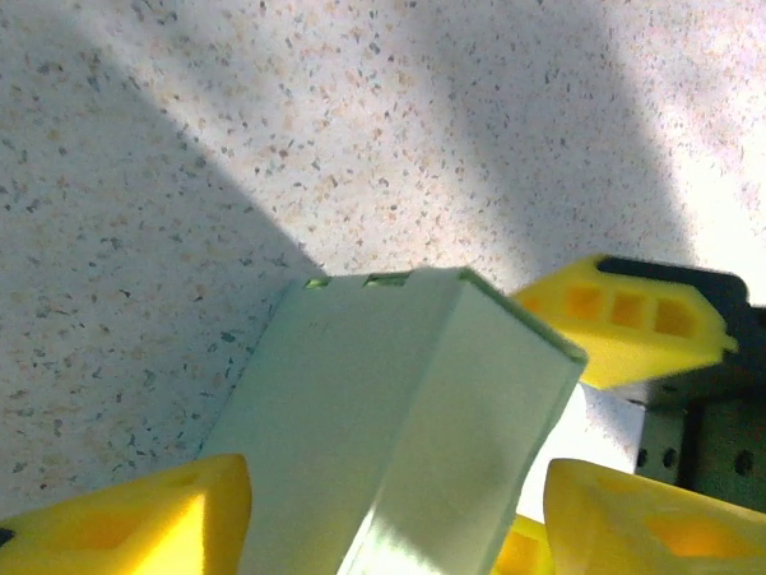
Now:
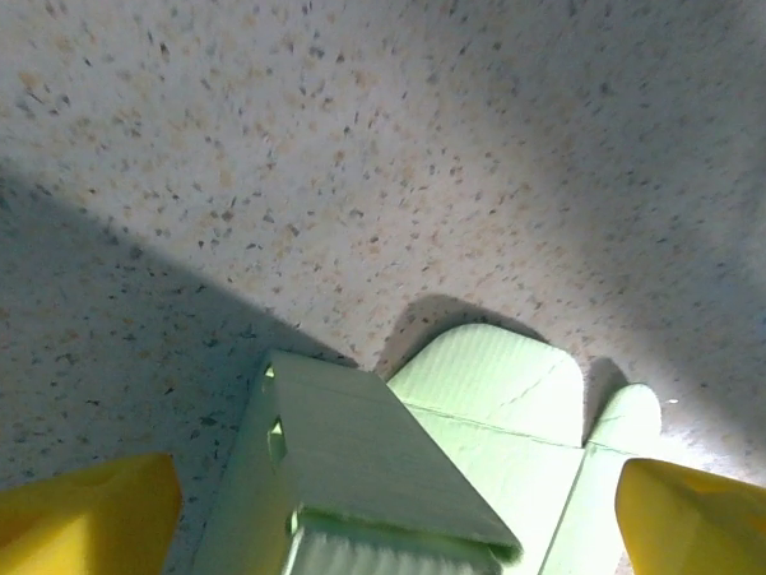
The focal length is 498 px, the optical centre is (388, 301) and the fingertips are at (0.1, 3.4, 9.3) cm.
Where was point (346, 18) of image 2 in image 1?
[399, 31]
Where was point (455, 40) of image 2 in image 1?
[471, 73]
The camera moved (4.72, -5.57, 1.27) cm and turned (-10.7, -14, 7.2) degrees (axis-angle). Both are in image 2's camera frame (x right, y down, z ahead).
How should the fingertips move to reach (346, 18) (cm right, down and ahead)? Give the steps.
Same point in image 1: (399, 31)
Lens distortion: small
With the camera's turn undone = (399, 31) rotated by (10.7, 14, -7.2) degrees = (487, -123)
Parallax in x = 487 - 346 = 141 px
Pixels from centre = 487 - 388 = 99 px
Depth = (focal length · move right - pixels from centre · move ahead) / parallax = (498 · 4.72 - 99 · 1.27) / 141 = (2350.56 - 125.73) / 141 = 2224.83 / 141 = 15.8 cm
Right of the camera = (x - centre x) · depth / focal length = (346 - 388) · 15.8 / 498 = -1.3 cm
Down from the camera = (y - centre y) · depth / focal length = (18 - 301) · 15.8 / 498 = -9.0 cm
From the fingertips = (right, down, depth) - fingertips = (-1.3, -9.0, 15.8) - (0.1, 3.4, 9.3) = (-1.4, -12.4, 6.5) cm
Between the fingers? no
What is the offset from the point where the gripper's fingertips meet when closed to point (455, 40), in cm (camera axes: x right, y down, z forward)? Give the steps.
Same point in image 1: (471, 73)
Lens distortion: small
With the camera's turn undone = (471, 73) rotated by (10.7, 14, -7.2) degrees = (580, -94)
Parallax in y = -94 - 40 = -134 px
Pixels from centre = -94 - 301 = -395 px
Depth = (focal length · move down - pixels from centre · move ahead) / parallax = (498 · (-5.57) - (-395) · 1.27) / (-134) = (-2773.86 - (-501.65)) / (-134) = -2272.21 / (-134) = 17.0 cm
Right of the camera = (x - centre x) · depth / focal length = (455 - 388) · 17.0 / 498 = 2.3 cm
Down from the camera = (y - centre y) · depth / focal length = (40 - 301) · 17.0 / 498 = -8.9 cm
From the fingertips = (right, down, depth) - fingertips = (2.3, -8.9, 17.0) - (0.1, 3.4, 9.3) = (2.2, -12.3, 7.7) cm
Between the fingers? no
